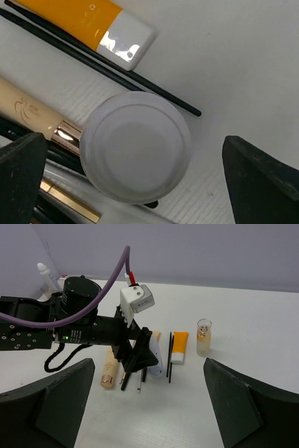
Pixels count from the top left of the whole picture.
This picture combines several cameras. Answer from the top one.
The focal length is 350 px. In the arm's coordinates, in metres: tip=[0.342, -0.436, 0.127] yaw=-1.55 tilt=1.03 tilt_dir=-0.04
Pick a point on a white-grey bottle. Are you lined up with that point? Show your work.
White-grey bottle: at (133, 160)
Where the gripper would land if lowered vertically: (134, 141)
Gap right in the image ≈ -0.002 m
Gap up in the image ≈ -0.007 m
Image right, in the arm's axes = (cos(yaw), sin(yaw)) = (cos(-1.55), sin(-1.55)) = (0.021, -1.000)
Image up, in the arm's axes = (-sin(yaw), cos(yaw)) = (1.000, 0.021)
Move = gap right * image right + gap up * image up = -0.002 * (0.021, -1.000) + (-0.007) * (1.000, 0.021) = (-0.007, 0.002) m
Target = tip + move = (0.342, -0.436) + (-0.007, 0.002) = (0.335, -0.434) m
Distance to move = sqrt((-0.007)^2 + 0.002^2) = 0.007 m
Lined up (within 0.02 m)? 0.007 < 0.02, so yes
